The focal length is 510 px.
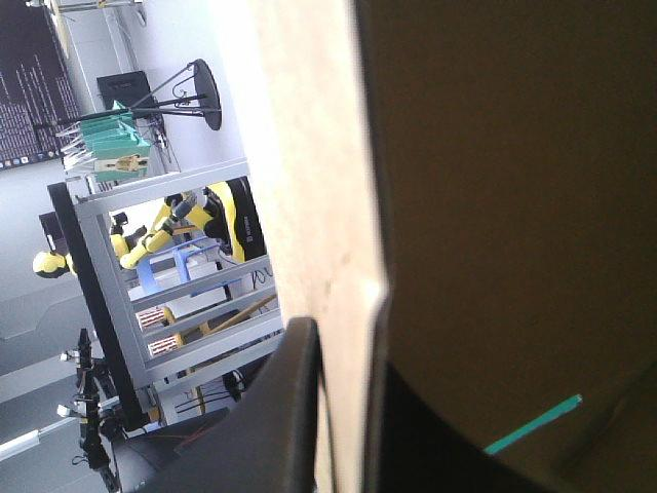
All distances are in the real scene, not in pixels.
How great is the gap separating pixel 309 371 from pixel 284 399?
0.011 m

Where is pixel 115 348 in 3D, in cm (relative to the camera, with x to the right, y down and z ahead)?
(-73.9, 45.3, 181.0)

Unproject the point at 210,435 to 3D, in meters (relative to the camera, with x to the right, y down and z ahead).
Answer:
(-0.016, 0.030, 0.072)

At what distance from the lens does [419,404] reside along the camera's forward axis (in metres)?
0.080

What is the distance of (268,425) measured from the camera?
7.4cm

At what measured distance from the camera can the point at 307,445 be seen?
73 millimetres

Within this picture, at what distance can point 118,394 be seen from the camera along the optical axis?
1.798 m

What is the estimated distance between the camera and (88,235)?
1836 mm

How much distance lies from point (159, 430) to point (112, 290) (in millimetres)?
533

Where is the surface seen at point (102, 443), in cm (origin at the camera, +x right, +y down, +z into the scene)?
(-86.5, 86.7, 199.9)

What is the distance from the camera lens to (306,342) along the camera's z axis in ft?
0.333

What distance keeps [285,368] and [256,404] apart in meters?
0.012

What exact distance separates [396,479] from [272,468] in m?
0.015

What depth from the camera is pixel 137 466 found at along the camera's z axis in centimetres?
162.5

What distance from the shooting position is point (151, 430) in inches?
75.28

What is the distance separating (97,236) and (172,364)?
548 mm

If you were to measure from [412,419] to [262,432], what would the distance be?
0.072 feet

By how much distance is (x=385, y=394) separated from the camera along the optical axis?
0.272 feet
